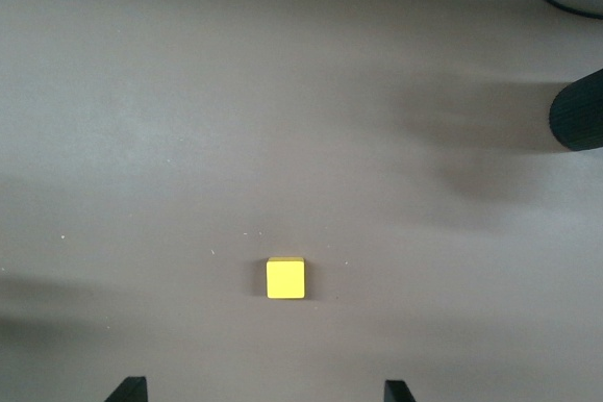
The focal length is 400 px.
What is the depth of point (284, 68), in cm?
55.6
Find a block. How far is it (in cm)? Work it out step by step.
Pixel: (286, 278)
Opposite edges: (286, 257), (286, 299)
Size in the image = 299 − 257 = 42 px
Real size ≈ 5.6 cm
Depth = focal length × real size ÷ size in the image = 400 × 5.6 ÷ 42 = 53.3 cm
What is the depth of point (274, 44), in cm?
55.3
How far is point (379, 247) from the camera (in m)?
0.58
